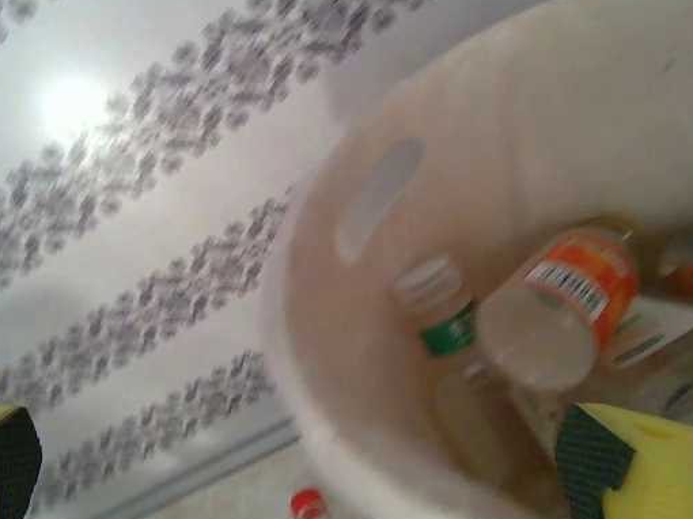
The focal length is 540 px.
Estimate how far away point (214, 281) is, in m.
0.468
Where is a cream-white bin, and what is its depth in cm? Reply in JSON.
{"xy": [324, 307], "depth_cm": 25.8}
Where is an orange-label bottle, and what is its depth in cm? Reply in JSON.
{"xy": [568, 292], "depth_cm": 25.9}
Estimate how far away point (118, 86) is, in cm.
35.4
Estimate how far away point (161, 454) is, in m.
0.606
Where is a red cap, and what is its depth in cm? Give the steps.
Position in the image: (306, 502)
Edge pixels: (293, 514), (322, 496)
Size in the image = √((322 - 293)² + (514 - 496)²) = 34 px
Actual size ≈ 2.9 cm
Distance from the camera = focal length × actual size / size in the image = 540 × 2.9 / 34 = 46.1 cm
